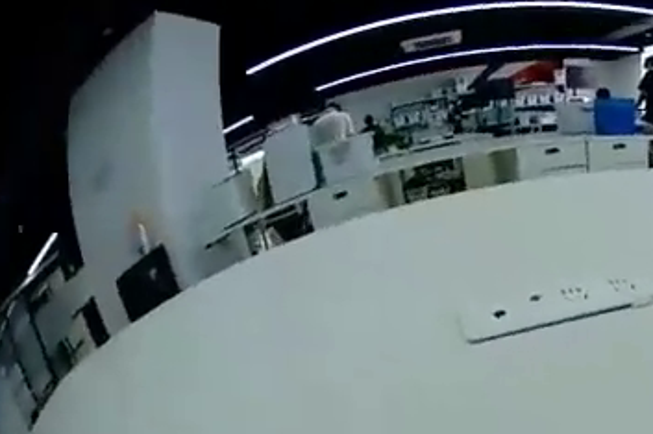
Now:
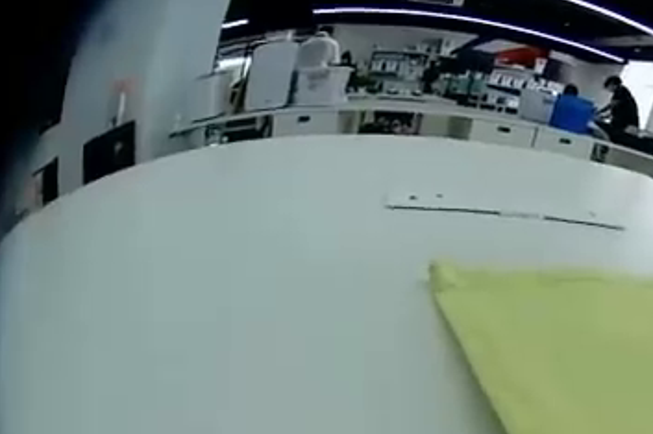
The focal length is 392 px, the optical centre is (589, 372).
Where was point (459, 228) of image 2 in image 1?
[589, 364]
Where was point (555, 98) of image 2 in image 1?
[591, 105]
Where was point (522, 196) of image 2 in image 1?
[638, 260]
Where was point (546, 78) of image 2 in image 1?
[572, 87]
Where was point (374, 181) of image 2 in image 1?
[435, 289]
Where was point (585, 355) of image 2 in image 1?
out of view
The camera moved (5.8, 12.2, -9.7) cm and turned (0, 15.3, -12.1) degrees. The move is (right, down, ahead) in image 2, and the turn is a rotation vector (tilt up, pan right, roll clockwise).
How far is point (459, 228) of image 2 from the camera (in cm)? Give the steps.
Same point in image 1: (589, 364)
Lens distortion: too large to triangulate
Depth by eye ≈ 33.1 cm
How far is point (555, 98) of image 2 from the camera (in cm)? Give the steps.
Same point in image 1: (591, 105)
Lens distortion: too large to triangulate
Depth by eye ≈ 221.7 cm
